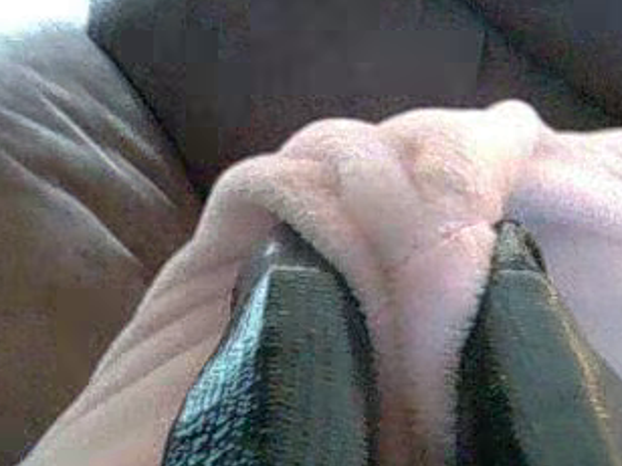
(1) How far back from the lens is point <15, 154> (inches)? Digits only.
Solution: 17.9
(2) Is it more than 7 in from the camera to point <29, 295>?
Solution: Yes.
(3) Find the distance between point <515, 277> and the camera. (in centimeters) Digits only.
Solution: 7.2
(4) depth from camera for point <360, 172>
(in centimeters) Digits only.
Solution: 8.3
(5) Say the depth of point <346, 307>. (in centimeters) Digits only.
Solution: 7.2
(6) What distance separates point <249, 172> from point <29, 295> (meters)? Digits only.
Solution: 0.327
